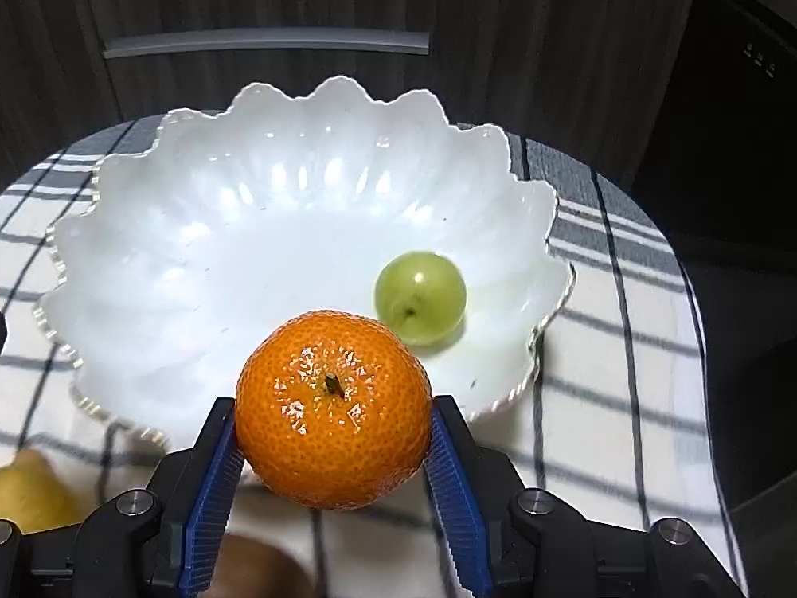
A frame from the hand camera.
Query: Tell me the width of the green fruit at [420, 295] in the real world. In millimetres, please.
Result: 47
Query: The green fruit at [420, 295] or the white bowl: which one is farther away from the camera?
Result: white bowl
